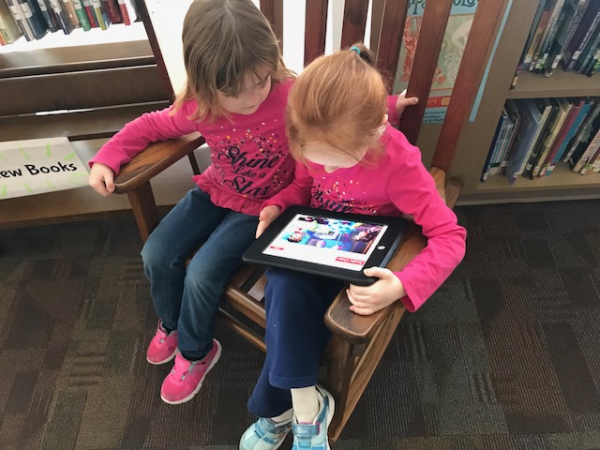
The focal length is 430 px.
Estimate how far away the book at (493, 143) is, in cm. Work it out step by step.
Edge pixels: (504, 114), (482, 182)
Physical span ≈ 22.4 cm
Apparent span = √((504 - 482)² + (182 - 114)²) = 71 px
Distance from the camera = focal length × physical span / apparent span = 430 × 22.4 / 71 = 135.7 cm
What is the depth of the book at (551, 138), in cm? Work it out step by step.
Edge pixels: (561, 99), (532, 178)
Physical span ≈ 25.1 cm
Apparent span = √((561 - 532)² + (178 - 99)²) = 84 px
Distance from the camera = focal length × physical span / apparent span = 430 × 25.1 / 84 = 128.5 cm
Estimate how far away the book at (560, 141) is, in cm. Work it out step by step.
Edge pixels: (581, 98), (539, 176)
Physical span ≈ 27.1 cm
Apparent span = √((581 - 539)² + (176 - 98)²) = 89 px
Distance from the camera = focal length × physical span / apparent span = 430 × 27.1 / 89 = 130.9 cm
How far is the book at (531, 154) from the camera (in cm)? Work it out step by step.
Edge pixels: (534, 99), (529, 170)
Physical span ≈ 21.8 cm
Apparent span = √((534 - 529)² + (170 - 99)²) = 71 px
Distance from the camera = focal length × physical span / apparent span = 430 × 21.8 / 71 = 132.0 cm
